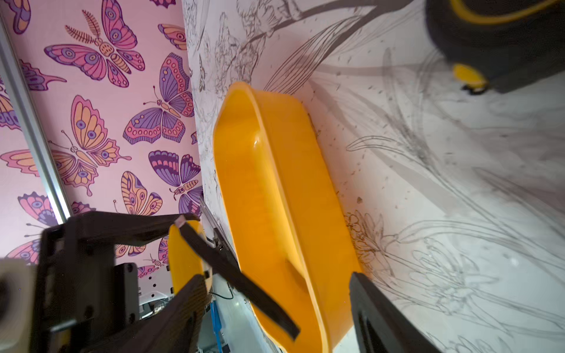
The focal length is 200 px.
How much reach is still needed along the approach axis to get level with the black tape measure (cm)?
1.5
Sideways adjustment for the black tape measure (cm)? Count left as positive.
-7.3
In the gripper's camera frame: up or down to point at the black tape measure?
up
